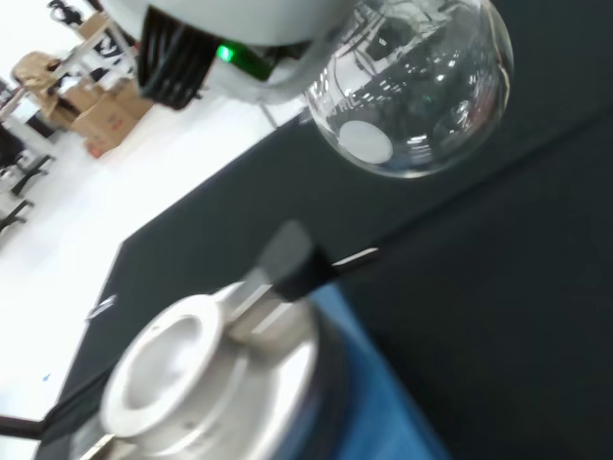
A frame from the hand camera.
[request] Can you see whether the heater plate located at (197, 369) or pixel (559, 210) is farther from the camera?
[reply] pixel (559, 210)
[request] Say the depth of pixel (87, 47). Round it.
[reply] 540 cm
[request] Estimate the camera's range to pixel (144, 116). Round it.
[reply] 526 cm
